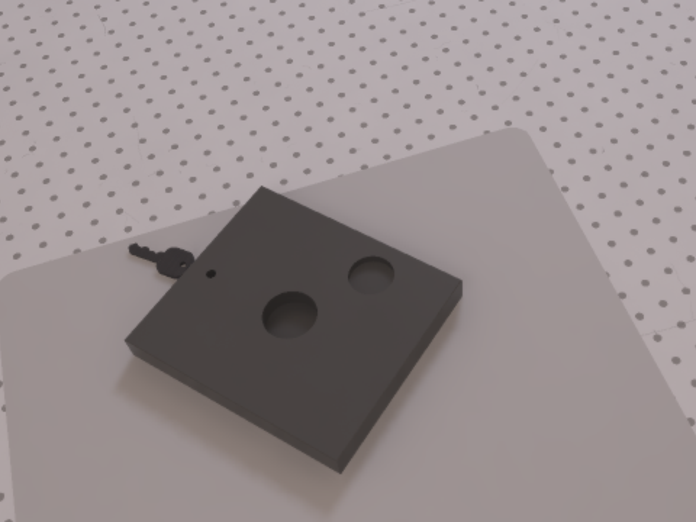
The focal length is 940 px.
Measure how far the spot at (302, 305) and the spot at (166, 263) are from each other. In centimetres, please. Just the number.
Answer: 9
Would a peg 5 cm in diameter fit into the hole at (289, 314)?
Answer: no
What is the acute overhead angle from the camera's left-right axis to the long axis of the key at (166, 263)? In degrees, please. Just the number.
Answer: 26
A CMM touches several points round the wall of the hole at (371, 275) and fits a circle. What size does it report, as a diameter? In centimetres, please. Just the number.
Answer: 3
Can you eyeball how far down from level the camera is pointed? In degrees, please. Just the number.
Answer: 54
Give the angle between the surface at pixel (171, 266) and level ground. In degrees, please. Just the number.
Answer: 1
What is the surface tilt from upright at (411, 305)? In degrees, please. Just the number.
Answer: 90
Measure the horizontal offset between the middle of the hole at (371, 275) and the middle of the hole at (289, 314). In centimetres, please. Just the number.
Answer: 5
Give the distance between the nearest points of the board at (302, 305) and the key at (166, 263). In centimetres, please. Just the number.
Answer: 1
